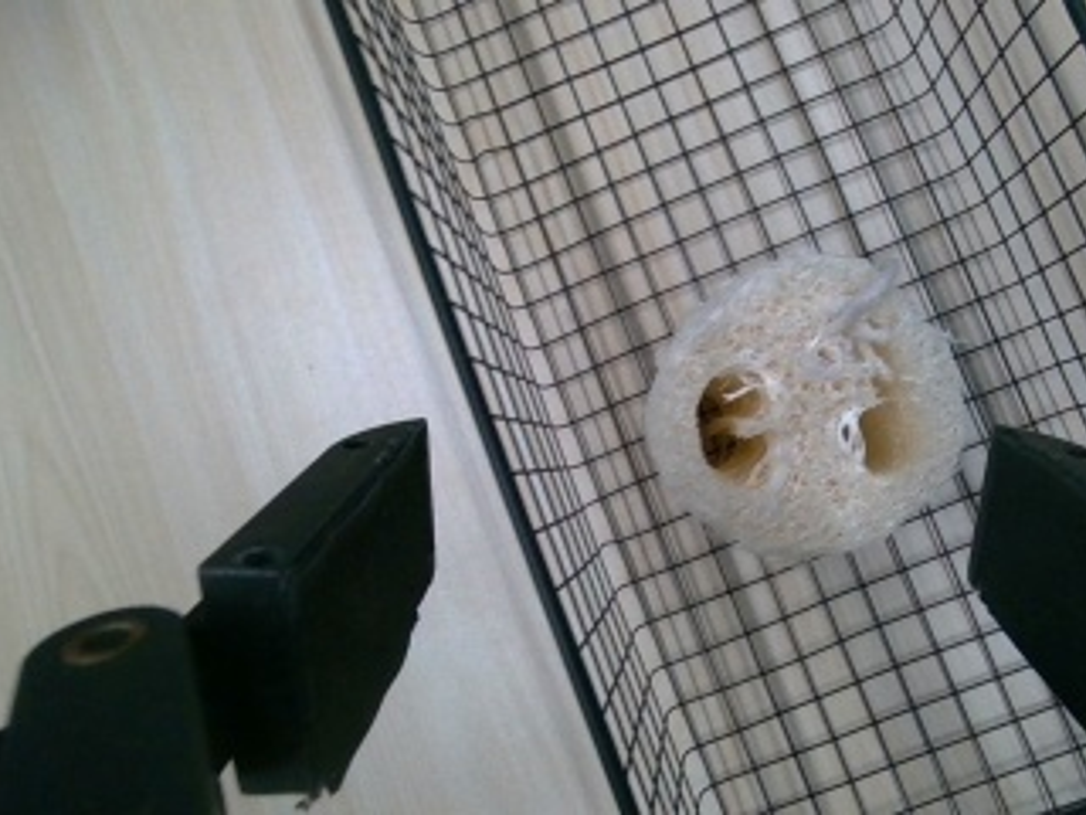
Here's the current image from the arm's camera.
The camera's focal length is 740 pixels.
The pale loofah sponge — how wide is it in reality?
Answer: Width-wise, the pale loofah sponge comes in at 60 mm.
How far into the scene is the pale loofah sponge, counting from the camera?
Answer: The pale loofah sponge appears at a camera distance of 147 mm.
